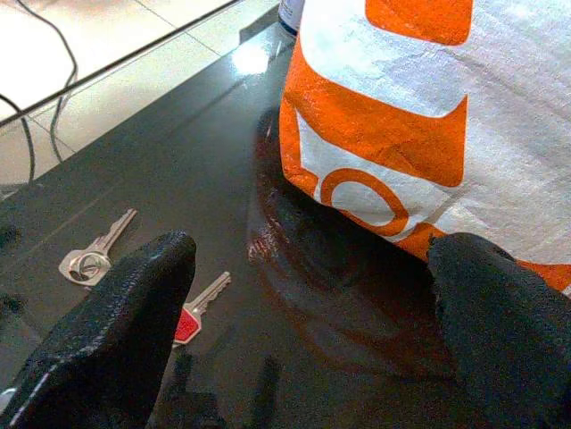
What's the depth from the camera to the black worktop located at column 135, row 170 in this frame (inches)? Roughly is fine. Approx. 9 inches.
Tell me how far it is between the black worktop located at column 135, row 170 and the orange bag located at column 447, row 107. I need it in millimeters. Approx. 191 millimeters.
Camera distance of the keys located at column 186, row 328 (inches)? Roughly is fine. Approx. 8 inches.
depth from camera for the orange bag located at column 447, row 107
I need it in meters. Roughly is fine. Approx. 0.15 meters.
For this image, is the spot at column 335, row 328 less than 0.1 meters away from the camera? No.
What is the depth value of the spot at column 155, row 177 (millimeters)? Approx. 239 millimeters.
